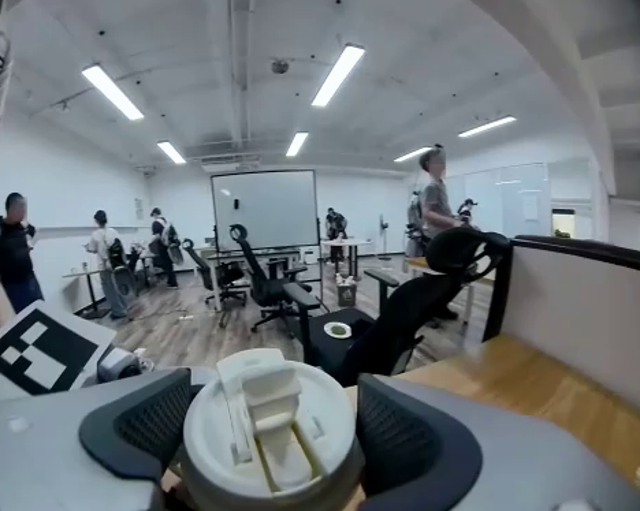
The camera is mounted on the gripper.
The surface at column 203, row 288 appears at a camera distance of 11.9 ft.
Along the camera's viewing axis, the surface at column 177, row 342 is 5.6 ft out.
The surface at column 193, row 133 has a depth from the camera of 12.8 ft.
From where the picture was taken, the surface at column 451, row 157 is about 17.2 ft away.
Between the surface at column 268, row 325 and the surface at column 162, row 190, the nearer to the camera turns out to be the surface at column 268, row 325.
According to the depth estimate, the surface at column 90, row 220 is 7.9 ft from the camera.
